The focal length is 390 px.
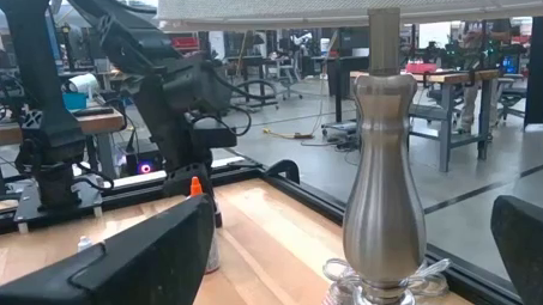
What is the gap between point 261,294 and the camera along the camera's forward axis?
442 mm

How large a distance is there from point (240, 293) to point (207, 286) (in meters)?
0.044

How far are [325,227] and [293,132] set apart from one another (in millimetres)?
3657

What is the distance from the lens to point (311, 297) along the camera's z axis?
0.430 m

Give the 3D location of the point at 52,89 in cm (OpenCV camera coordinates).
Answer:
(-35.1, -10.2, 66.3)

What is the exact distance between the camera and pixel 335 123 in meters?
4.211

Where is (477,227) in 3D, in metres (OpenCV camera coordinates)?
(1.240, 0.454, 2.214)

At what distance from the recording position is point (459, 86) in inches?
137.54

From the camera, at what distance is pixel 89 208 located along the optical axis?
710mm

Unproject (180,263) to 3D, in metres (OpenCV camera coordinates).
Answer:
(-0.020, 0.025, 0.089)

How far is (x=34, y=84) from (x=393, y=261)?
2.058 feet

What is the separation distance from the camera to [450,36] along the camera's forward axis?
146.94 inches

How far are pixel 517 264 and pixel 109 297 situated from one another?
88 millimetres

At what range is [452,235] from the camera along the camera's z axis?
2159mm

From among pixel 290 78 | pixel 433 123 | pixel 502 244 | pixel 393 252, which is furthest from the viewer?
pixel 290 78

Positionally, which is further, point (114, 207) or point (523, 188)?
point (523, 188)

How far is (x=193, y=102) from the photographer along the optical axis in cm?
50.2

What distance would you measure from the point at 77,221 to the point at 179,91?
34.4 cm

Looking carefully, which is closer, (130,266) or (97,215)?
(130,266)

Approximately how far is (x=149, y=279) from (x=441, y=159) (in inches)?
140.20

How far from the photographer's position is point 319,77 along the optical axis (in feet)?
17.217

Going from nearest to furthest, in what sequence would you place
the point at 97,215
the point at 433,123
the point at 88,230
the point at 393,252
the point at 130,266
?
the point at 130,266 < the point at 393,252 < the point at 88,230 < the point at 97,215 < the point at 433,123

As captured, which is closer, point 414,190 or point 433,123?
point 414,190
